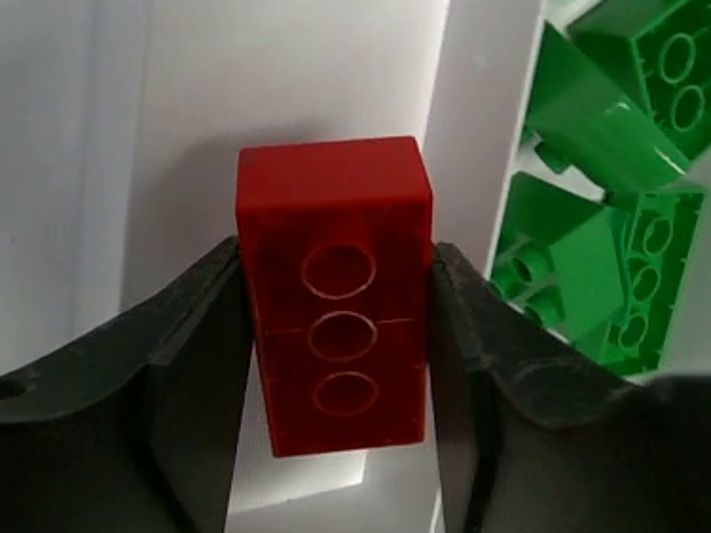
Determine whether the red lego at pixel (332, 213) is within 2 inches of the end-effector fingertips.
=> yes
